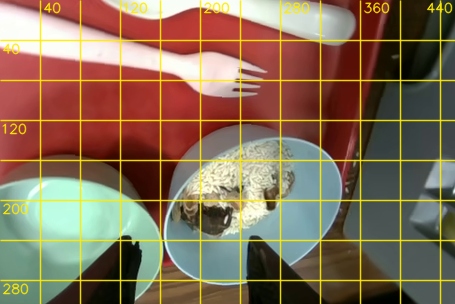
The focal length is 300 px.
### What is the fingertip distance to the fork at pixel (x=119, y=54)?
11.7 centimetres.

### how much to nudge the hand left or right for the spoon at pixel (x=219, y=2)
1.5 centimetres right.

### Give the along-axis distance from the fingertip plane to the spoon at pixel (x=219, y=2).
10.6 centimetres.

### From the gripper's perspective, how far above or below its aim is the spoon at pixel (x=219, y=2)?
7.1 centimetres up.

